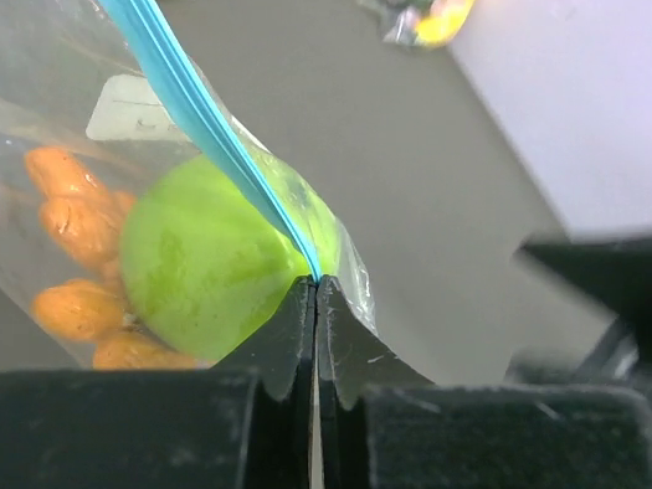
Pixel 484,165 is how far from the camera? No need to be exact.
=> 58 cm.
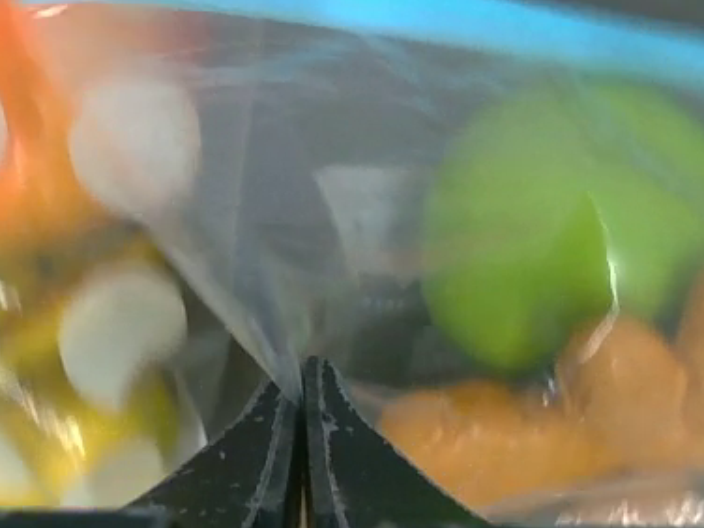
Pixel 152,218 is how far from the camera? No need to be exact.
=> 15 cm.
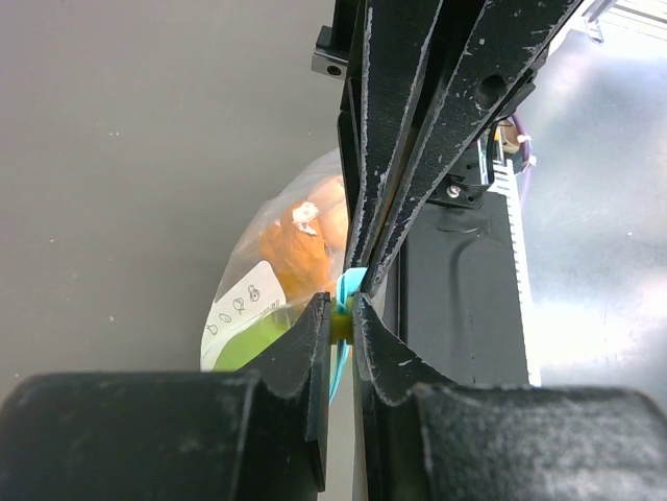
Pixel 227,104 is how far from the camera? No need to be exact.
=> 40 cm.
